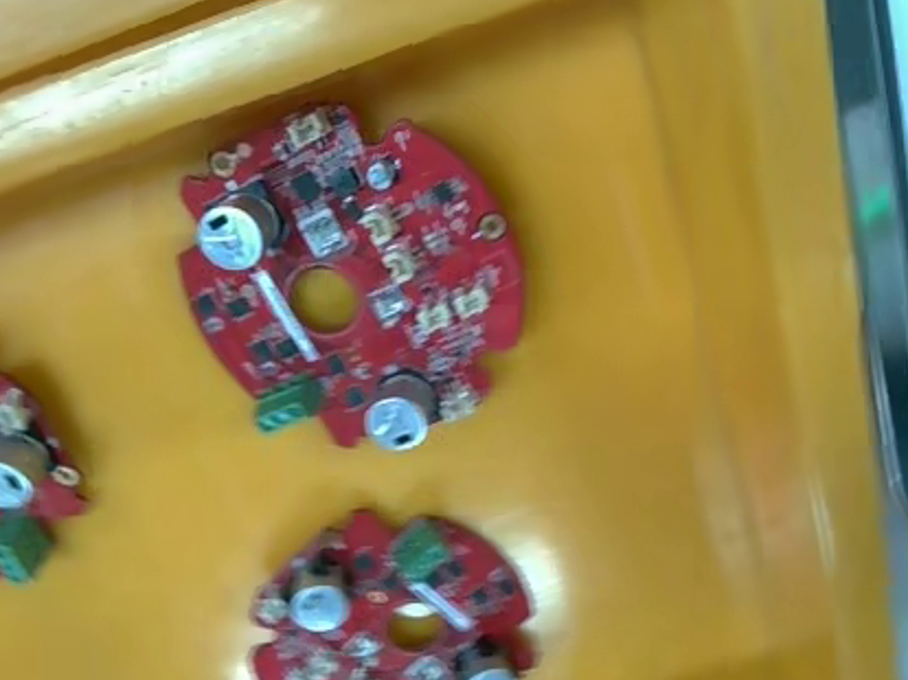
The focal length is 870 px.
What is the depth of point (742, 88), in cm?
16.1
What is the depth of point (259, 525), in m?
0.269
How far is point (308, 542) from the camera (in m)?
0.272
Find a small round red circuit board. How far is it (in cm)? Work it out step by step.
Location: (430, 273)
Opposite edges: (267, 127), (437, 419)
Size in the image = √((437 - 267)² + (419 - 127)²) = 338 px
Physical size ≈ 8.6 cm
Depth = focal length × physical size / size in the image = 870 × 8.6 / 338 = 22.1 cm
